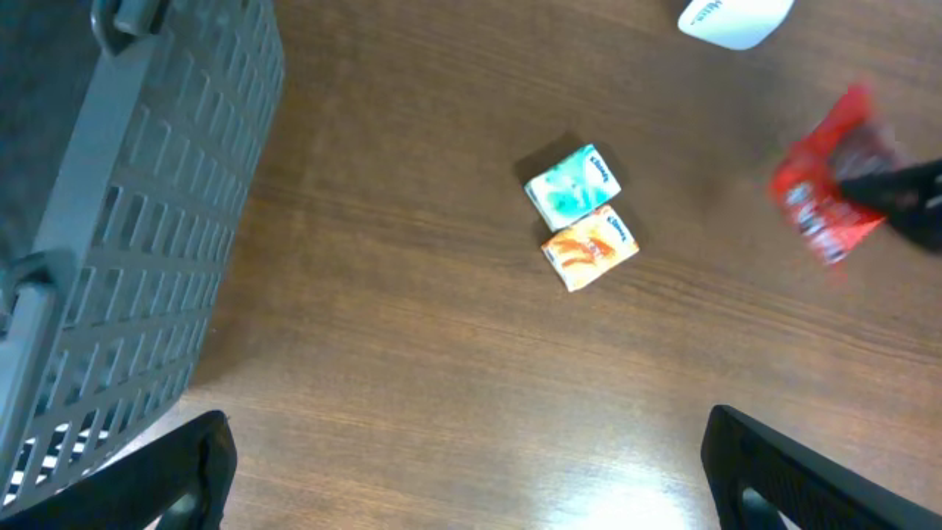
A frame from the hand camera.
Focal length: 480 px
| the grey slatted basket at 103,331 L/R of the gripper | Left. |
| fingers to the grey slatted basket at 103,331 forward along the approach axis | 125mm. |
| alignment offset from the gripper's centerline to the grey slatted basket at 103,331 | 183mm left and 60mm down. |
